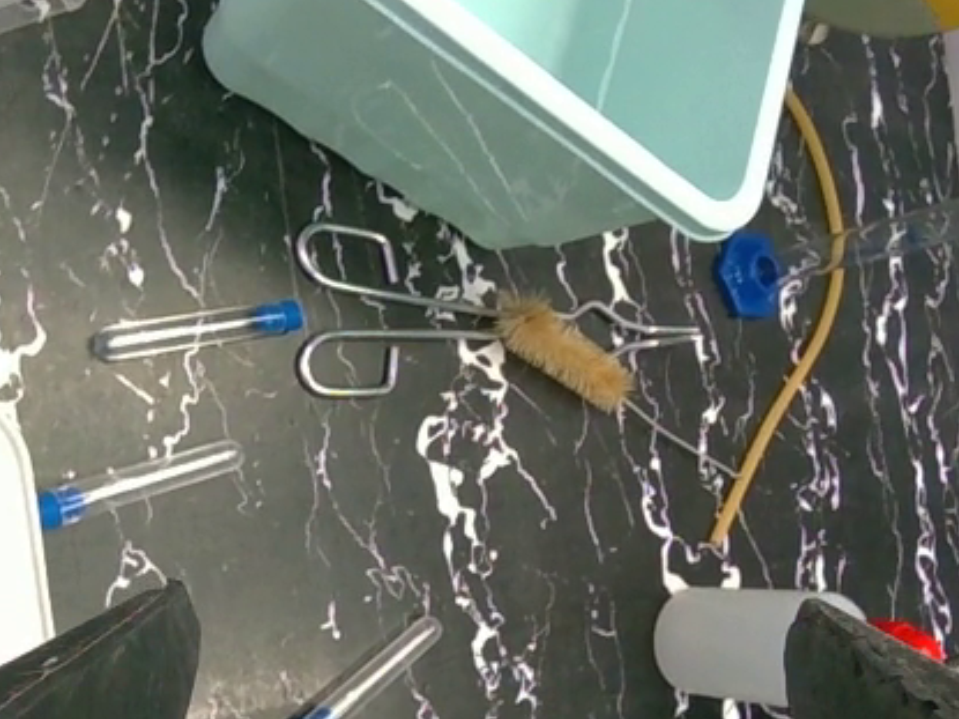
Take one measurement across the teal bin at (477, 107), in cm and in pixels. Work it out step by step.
Real size ~ 22.8 cm
Edge pixels: (220, 79), (784, 79)
Size in the image = 784 - 220 = 564 px
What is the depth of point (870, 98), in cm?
71.1
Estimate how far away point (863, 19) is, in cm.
59.4
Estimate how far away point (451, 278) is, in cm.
48.2
